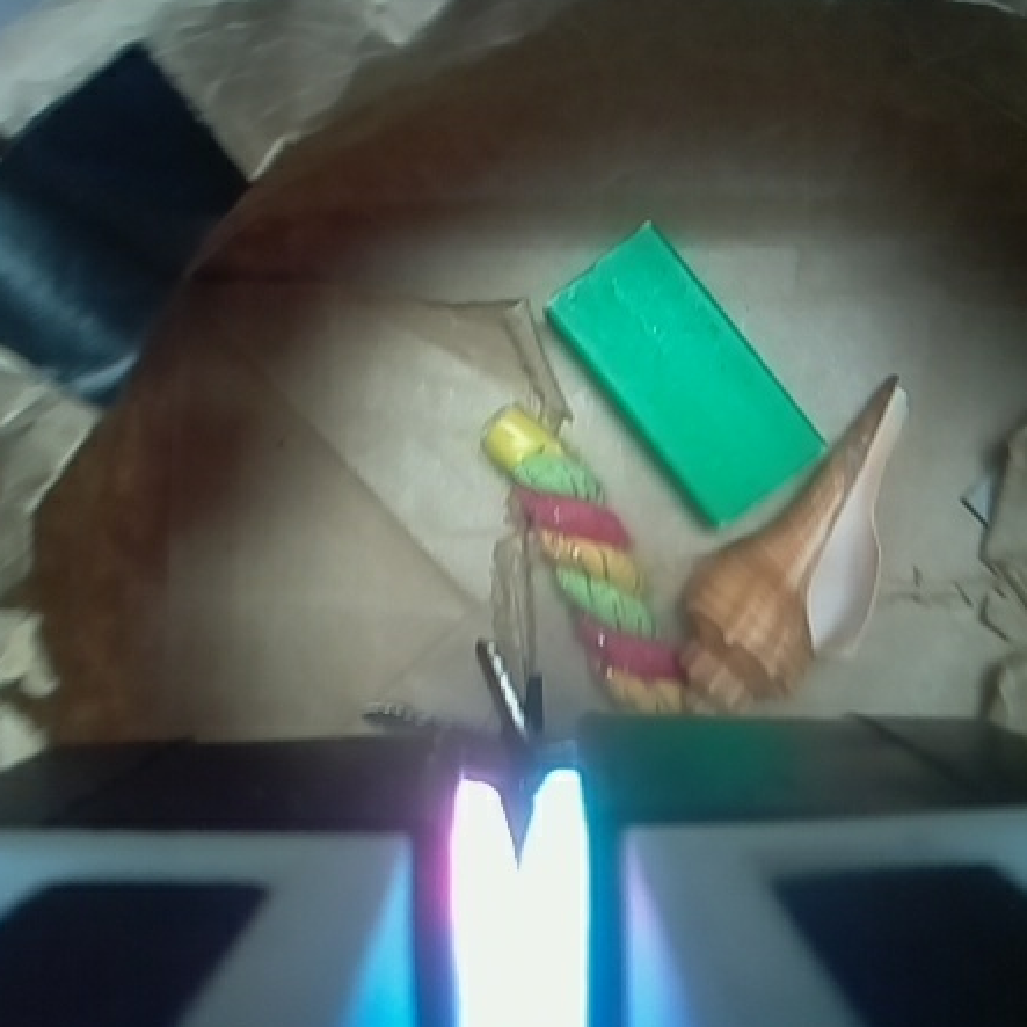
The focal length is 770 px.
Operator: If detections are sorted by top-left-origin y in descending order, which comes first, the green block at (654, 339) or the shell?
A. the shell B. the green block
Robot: A
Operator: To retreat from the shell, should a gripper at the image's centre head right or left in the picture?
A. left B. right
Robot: A
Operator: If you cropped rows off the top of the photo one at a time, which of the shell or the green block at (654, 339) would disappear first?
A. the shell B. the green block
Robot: B
